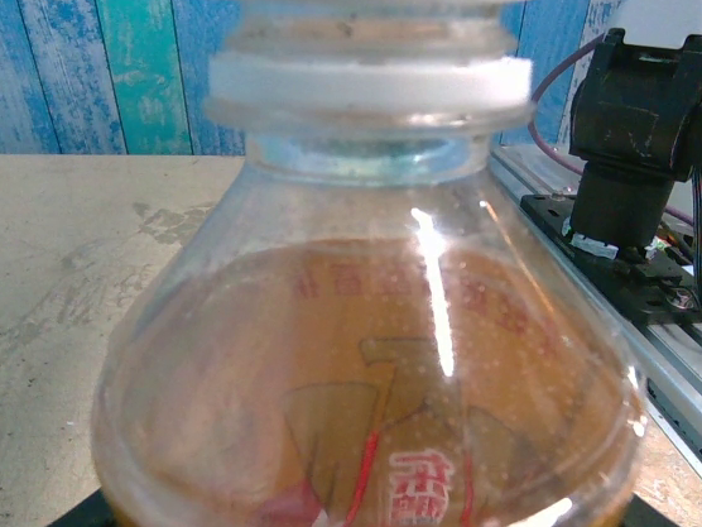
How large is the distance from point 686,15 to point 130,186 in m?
0.462

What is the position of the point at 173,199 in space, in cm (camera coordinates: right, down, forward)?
(-16.4, -5.9, 45.9)

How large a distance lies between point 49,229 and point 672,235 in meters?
0.511

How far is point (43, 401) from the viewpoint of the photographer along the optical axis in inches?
9.23

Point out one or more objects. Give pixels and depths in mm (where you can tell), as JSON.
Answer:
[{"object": "bottle", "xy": [369, 391]}, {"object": "metal rail", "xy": [697, 378], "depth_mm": 268}]

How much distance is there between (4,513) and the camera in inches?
7.26

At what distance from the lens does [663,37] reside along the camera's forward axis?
11.84 inches

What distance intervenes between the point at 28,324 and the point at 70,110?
0.410m

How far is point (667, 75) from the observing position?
30.1cm

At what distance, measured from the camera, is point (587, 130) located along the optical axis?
0.338 metres

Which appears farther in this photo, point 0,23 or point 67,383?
point 0,23

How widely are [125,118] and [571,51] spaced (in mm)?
555

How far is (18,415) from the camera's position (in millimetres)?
227

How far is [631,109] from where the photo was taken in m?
0.314

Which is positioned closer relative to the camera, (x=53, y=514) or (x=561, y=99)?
(x=53, y=514)

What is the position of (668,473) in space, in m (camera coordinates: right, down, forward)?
(0.140, 0.092, 0.210)

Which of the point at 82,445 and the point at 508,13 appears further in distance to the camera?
the point at 508,13

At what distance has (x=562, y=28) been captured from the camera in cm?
59.6
